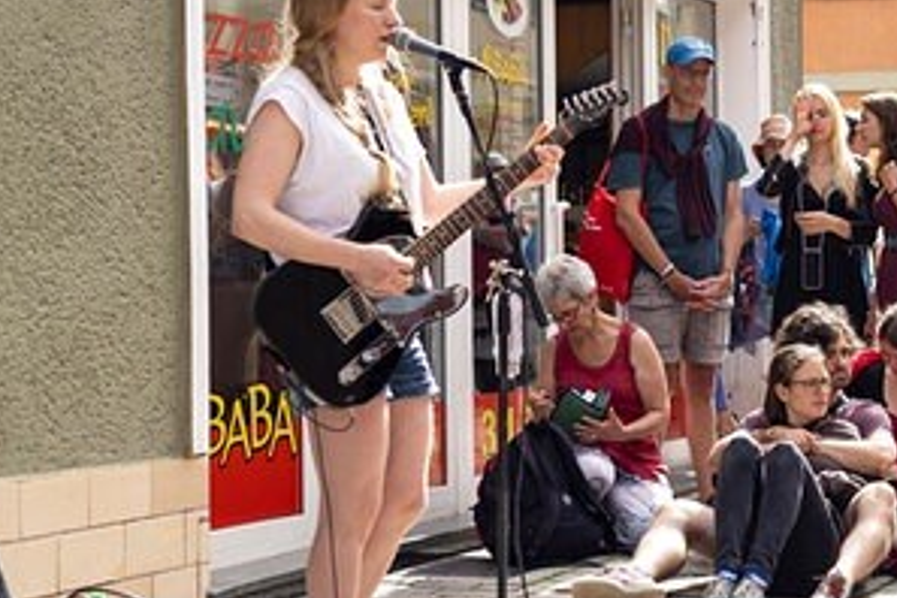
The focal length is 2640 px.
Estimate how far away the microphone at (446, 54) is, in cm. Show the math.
Edges: (391, 40), (492, 72)
True size across the line of sight ~ 24.8 cm
Size in the image = sqrt((492 - 391)**2 + (72 - 40)**2) = 106 px
Depth = focal length * true size / size in the image = 2640 * 24.8 / 106 = 617.7 cm
